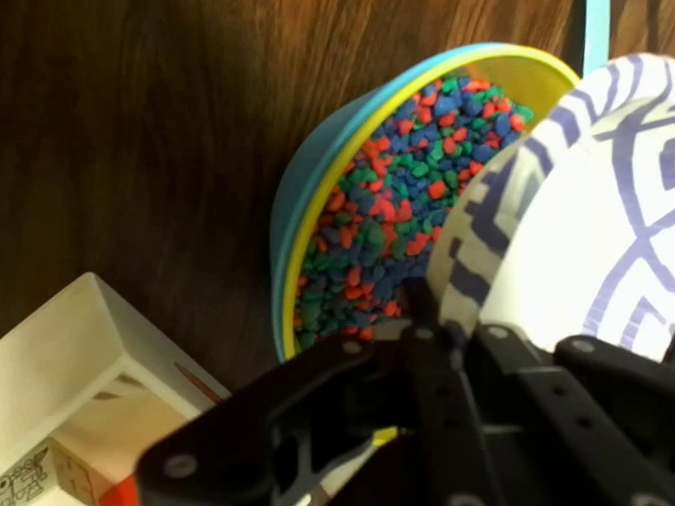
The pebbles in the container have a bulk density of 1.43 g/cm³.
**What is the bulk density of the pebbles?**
The bulk density of the pebbles is 1.43 g/cm³.

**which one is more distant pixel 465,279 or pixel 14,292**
pixel 14,292

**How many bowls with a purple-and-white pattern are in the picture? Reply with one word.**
One

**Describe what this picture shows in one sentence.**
A black gripper holds a patterned bowl over a rounded container full of small colourful pebbles, with a white open box nearby on a dark brown surface.

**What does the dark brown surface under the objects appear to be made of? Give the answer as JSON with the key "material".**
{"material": "wood"}

